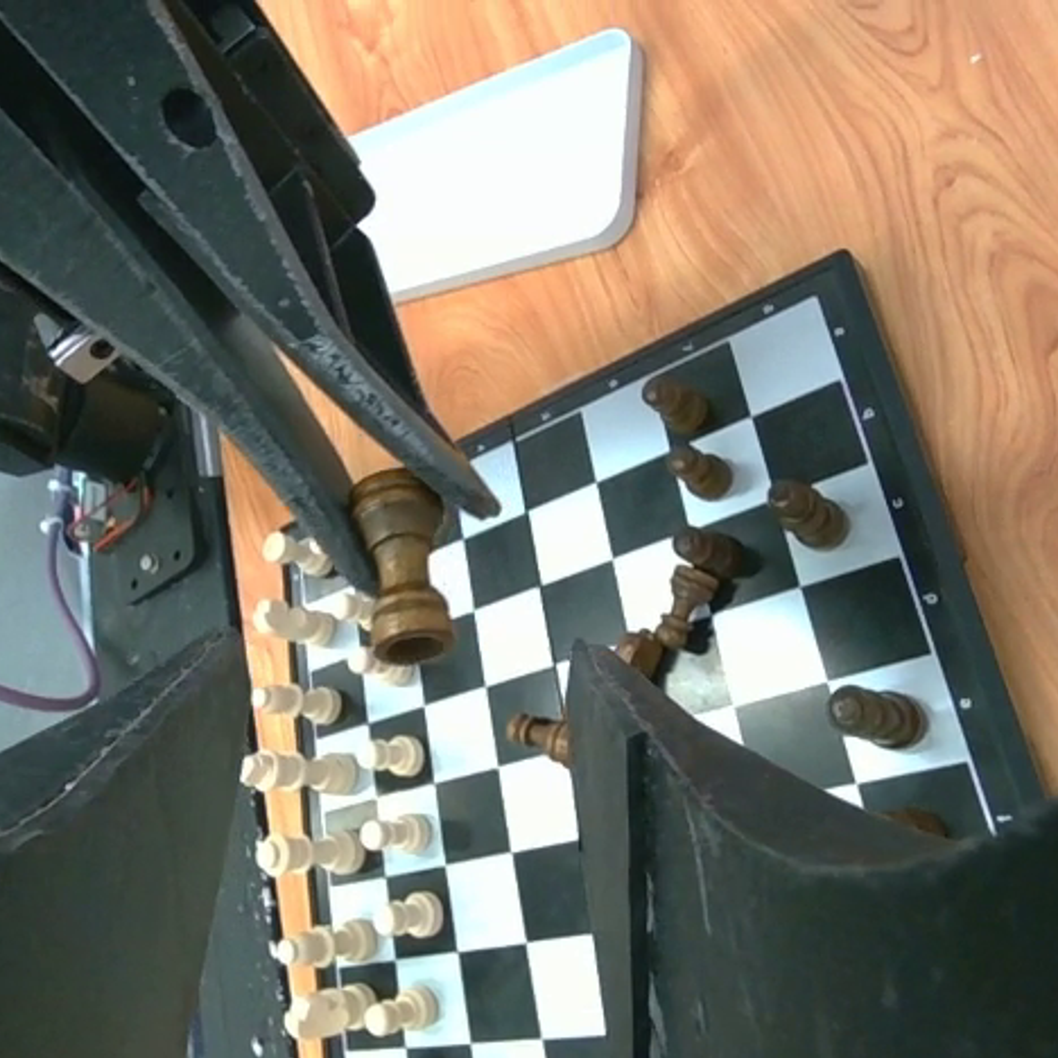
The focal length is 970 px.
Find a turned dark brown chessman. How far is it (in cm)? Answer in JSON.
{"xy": [394, 507], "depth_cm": 16.6}
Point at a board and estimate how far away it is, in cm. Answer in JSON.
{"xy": [842, 616], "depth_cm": 30.4}
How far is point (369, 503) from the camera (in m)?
0.167
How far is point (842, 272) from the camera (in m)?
0.328
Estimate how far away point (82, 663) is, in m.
0.591
